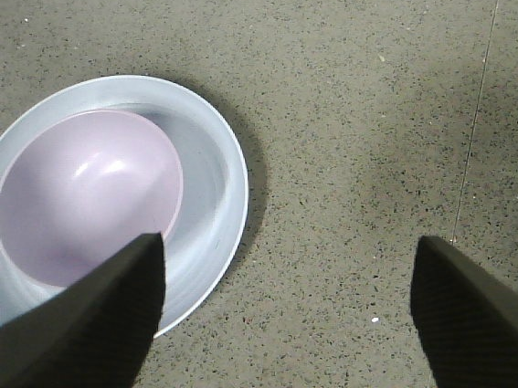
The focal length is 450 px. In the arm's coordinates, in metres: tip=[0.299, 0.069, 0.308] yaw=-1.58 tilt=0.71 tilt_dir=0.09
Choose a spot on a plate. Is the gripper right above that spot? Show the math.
Plate: at (202, 246)
Spot straight below the gripper: (311, 298)
Gap right in the picture ≈ -0.086 m
Gap up in the picture ≈ 0.037 m
Picture right, in the arm's axes = (cos(yaw), sin(yaw)) = (cos(-1.58), sin(-1.58)) = (-0.009, -1.000)
Picture up, in the arm's axes = (-sin(yaw), cos(yaw)) = (1.000, -0.009)
Move = gap right × picture right + gap up × picture up = -0.086 × (-0.009, -1.000) + 0.037 × (1.000, -0.009) = (0.038, 0.086) m
Goal = tip + move = (0.299, 0.069) + (0.038, 0.086) = (0.337, 0.155) m
Length of the move = √(0.038² + 0.086²) = 0.094 m
Lined up (within 0.02 m)? 0.094 ≥ 0.02, so no
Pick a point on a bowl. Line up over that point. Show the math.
Bowl: at (94, 183)
Spot straight below the gripper: (311, 298)
Gap right in the picture ≈ -0.181 m
Gap up in the picture ≈ 0.089 m
Picture right, in the arm's axes = (cos(yaw), sin(yaw)) = (cos(-1.58), sin(-1.58)) = (-0.009, -1.000)
Picture up, in the arm's axes = (-sin(yaw), cos(yaw)) = (1.000, -0.009)
Move = gap right × picture right + gap up × picture up = -0.181 × (-0.009, -1.000) + 0.089 × (1.000, -0.009) = (0.091, 0.180) m
Goal = tip + move = (0.299, 0.069) + (0.091, 0.180) = (0.390, 0.249) m
Length of the move = √(0.091² + 0.180²) = 0.202 m
Already lined up (within 0.02 m)? 0.202 ≥ 0.02, so no
